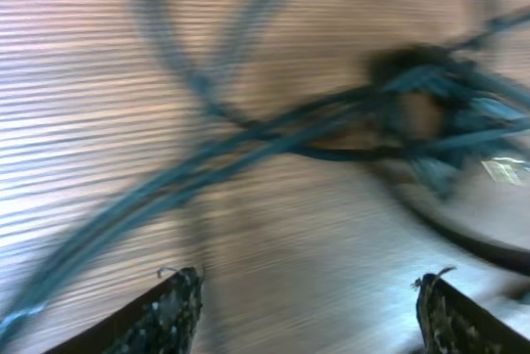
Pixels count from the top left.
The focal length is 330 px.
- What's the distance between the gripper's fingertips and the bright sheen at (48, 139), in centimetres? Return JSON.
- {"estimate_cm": 10}
